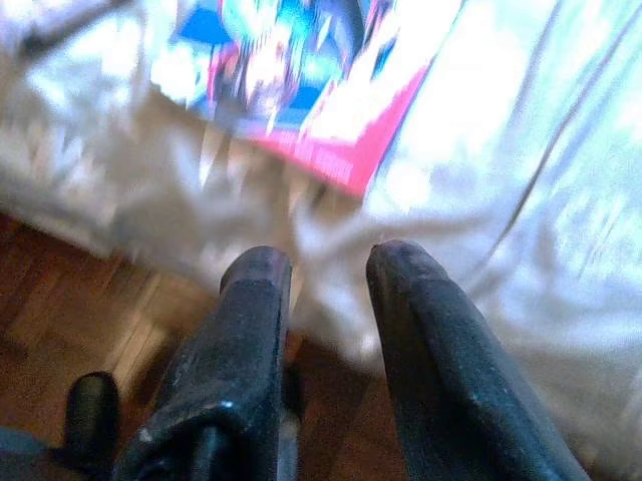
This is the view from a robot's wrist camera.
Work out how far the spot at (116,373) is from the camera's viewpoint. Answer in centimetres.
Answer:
That's 67.3 centimetres.
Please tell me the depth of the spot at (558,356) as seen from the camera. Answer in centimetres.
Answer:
About 26.4 centimetres.
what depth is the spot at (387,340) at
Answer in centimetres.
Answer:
Around 8.8 centimetres.
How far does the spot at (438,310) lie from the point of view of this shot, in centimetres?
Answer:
Maybe 6.6 centimetres.
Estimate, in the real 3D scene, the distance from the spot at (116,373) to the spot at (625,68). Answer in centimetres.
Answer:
Roughly 75.4 centimetres.
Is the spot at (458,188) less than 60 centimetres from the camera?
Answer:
yes
